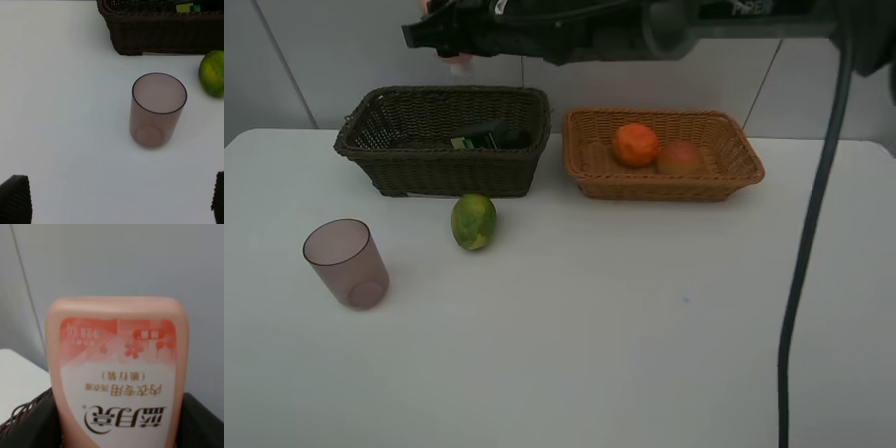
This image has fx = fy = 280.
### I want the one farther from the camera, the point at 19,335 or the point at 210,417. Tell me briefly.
the point at 19,335

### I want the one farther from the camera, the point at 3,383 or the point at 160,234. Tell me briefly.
the point at 3,383

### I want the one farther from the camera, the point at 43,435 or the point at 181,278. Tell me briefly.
the point at 181,278

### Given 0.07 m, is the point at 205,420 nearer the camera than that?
No

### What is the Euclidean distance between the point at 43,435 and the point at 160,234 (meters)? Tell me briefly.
approx 0.239 m

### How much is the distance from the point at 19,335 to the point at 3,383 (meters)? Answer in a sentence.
I'd say 0.118 m.

